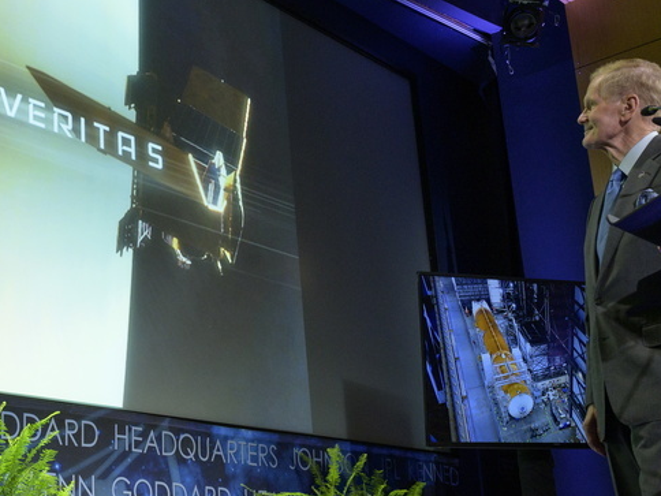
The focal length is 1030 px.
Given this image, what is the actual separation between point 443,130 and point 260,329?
2512mm

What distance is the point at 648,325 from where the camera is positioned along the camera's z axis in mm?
2190

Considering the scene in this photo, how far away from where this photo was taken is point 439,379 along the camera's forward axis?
482 cm

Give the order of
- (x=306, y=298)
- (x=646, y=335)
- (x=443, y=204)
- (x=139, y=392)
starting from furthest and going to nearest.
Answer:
(x=443, y=204) > (x=306, y=298) > (x=139, y=392) > (x=646, y=335)

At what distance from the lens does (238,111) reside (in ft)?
16.5

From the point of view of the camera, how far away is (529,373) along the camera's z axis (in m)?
4.84

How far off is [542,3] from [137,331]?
3.37m

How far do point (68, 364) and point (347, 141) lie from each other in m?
2.55

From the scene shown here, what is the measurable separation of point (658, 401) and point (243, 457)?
8.46 ft

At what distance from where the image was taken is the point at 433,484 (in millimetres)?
5620

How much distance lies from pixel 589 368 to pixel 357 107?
12.6ft

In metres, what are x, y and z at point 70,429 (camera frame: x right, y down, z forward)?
(-0.94, 0.65, 3.62)

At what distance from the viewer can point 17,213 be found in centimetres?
376

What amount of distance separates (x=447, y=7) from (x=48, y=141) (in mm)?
2948

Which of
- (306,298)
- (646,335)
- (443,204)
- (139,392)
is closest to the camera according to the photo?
(646,335)

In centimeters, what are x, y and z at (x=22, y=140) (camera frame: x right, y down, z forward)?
(-117, -41, 385)

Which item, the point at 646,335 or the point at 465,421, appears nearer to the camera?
the point at 646,335

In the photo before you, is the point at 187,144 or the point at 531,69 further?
the point at 531,69

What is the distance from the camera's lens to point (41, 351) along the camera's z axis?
12.1 feet

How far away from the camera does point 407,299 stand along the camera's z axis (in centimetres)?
604

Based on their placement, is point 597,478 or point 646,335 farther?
point 597,478

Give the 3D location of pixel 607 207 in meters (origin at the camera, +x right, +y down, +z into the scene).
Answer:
(0.61, -0.09, 2.40)

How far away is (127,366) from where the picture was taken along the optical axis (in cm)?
403
